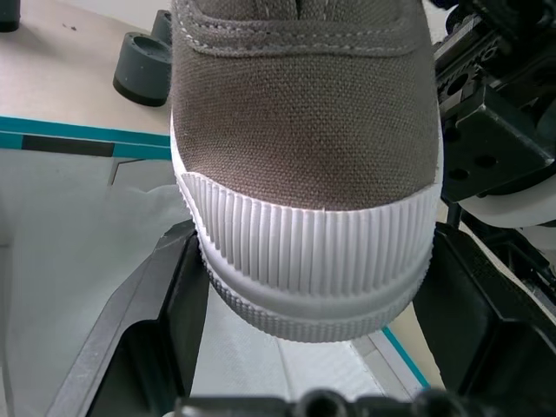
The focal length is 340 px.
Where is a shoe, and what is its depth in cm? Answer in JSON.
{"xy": [307, 152], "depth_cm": 5.9}
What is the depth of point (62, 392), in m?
0.052
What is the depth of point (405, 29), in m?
0.063
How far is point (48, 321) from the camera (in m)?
0.147
